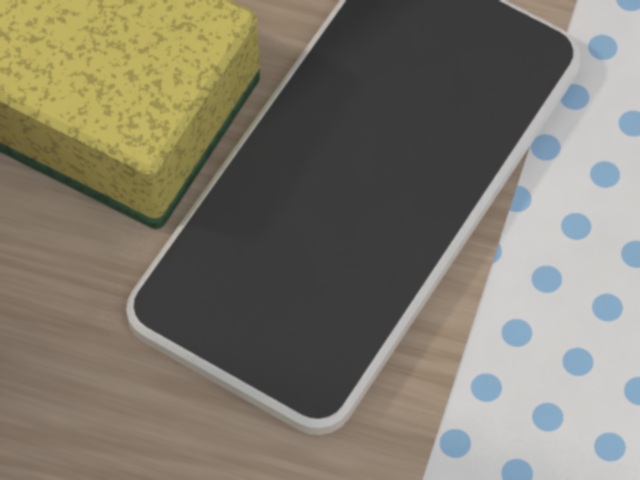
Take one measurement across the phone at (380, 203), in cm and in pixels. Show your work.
Real size ≈ 7.2 cm
Edges: (254, 120), (456, 254)
Size in pixels = √((456 - 254)² + (254 - 120)²) = 242 px
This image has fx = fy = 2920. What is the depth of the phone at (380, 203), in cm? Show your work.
Distance = focal length × real size / size in pixels = 2920 × 7.2 / 242 = 86.9 cm
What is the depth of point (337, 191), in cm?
84.4
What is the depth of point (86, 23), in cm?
83.6
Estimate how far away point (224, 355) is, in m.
0.820
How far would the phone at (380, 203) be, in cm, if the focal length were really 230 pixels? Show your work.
Distance = focal length × real size / size in pixels = 230 × 7.2 / 242 = 6.8 cm
